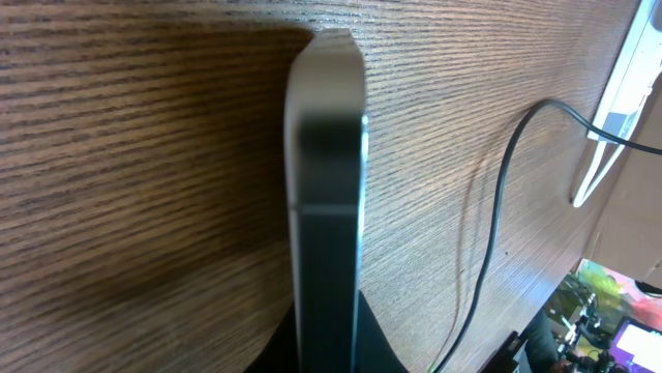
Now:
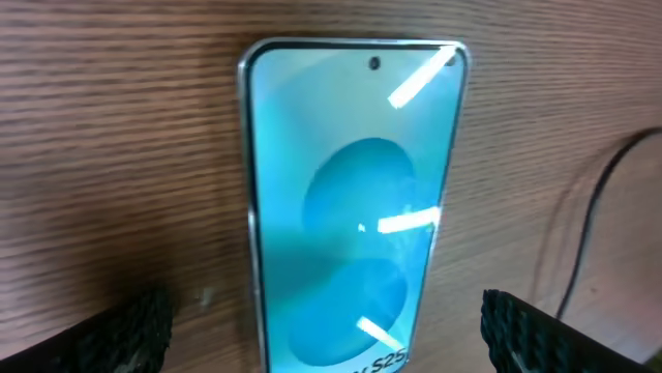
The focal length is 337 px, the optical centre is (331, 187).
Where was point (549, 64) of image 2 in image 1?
[446, 43]
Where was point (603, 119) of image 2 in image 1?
[501, 95]
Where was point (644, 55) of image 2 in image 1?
[530, 31]
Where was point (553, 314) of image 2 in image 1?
[475, 283]
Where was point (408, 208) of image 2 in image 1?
hidden
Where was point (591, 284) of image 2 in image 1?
[504, 248]
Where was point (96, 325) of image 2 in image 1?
on the gripper
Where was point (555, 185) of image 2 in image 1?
[465, 166]
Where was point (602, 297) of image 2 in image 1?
[514, 257]
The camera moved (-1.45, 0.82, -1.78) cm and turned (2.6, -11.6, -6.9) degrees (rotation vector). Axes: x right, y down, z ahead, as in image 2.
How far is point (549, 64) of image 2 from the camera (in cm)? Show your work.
In image 1: (446, 43)
Lens distortion: small
With the camera's turn undone = (446, 43) rotated by (-2.6, 11.6, 6.9) degrees = (544, 67)
Disparity in x = 544 - 549 = -5 px, too small to triangulate
Depth ≈ 13.9 cm
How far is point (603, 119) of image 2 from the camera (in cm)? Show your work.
In image 1: (501, 95)
Lens distortion: small
With the camera's turn undone = (501, 95) rotated by (-2.6, 11.6, 6.9) degrees = (606, 128)
Disparity in y = 128 - 119 = 9 px, too small to triangulate
Depth ≈ 17.7 cm
